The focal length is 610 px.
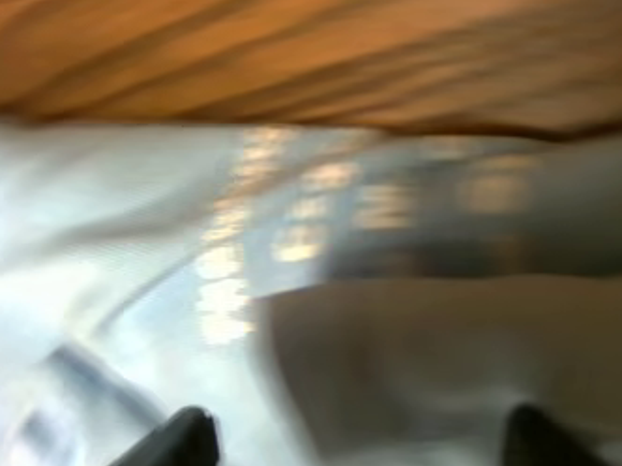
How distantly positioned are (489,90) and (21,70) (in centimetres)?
12.6

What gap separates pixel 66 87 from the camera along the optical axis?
0.161 meters

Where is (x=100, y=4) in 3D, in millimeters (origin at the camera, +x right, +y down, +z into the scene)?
(-50, -55, 149)

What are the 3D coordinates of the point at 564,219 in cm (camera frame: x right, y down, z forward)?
(4.4, -0.2, 10.2)

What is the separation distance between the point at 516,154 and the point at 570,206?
1.4 centimetres

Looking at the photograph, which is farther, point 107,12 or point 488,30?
point 107,12

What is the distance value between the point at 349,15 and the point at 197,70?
0.040 m

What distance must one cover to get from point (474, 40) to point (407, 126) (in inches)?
0.82

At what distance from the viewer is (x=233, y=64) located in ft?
0.444

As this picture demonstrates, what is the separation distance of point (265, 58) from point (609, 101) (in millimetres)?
70

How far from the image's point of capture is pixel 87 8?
15.1 cm

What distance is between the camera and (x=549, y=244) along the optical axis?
104 millimetres

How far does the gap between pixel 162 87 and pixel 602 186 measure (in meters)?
0.101

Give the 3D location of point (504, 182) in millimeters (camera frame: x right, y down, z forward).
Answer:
(35, -9, 106)

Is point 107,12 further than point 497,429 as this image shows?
Yes

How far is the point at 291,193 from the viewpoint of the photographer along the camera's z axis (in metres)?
0.121

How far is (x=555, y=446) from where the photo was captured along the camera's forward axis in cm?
7.6

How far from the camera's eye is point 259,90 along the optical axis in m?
0.134

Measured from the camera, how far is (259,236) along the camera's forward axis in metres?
0.124

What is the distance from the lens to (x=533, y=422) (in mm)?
85
